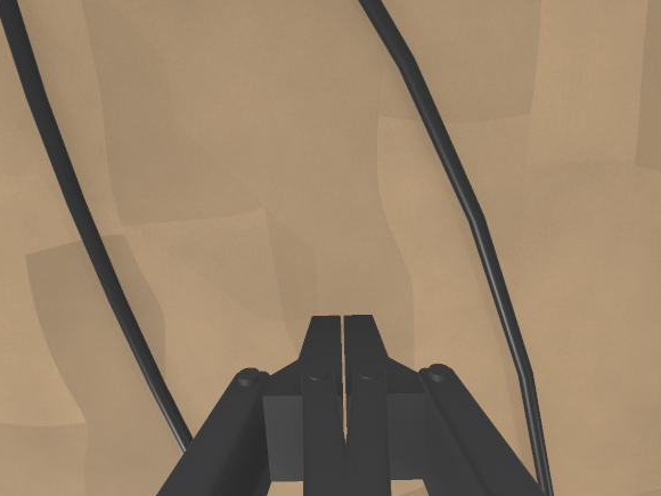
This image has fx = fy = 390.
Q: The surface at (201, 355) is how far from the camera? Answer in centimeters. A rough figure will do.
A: 13 centimeters
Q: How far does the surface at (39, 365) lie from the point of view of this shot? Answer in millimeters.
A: 133 millimeters
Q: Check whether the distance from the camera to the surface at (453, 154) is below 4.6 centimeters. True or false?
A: False
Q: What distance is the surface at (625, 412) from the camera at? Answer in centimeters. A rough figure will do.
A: 14 centimeters
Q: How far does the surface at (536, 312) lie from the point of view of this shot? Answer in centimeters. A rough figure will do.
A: 13 centimeters
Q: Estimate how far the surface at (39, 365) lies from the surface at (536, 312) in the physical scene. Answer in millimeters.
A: 169 millimeters
